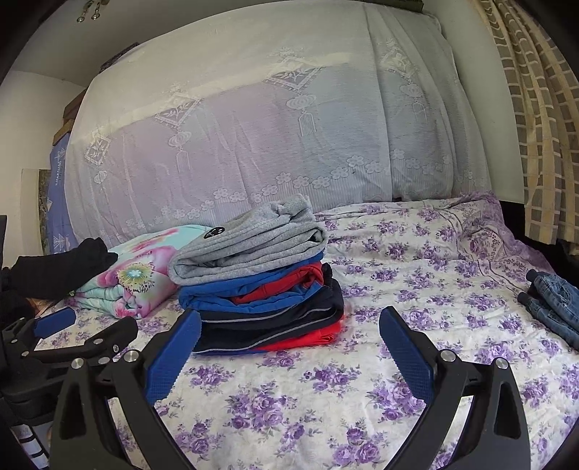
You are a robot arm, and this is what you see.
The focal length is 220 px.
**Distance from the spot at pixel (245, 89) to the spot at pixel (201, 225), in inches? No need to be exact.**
It comes to 20 inches.

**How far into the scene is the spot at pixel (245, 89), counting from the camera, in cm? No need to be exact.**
The depth is 63 centimetres.

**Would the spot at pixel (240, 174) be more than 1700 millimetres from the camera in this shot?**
no

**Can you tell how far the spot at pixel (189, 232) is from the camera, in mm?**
657 millimetres from the camera.

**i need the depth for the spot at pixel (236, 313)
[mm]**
The camera is 287 millimetres from the spot at pixel (236, 313).

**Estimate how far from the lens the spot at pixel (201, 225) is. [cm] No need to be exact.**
I'd say 72 centimetres.

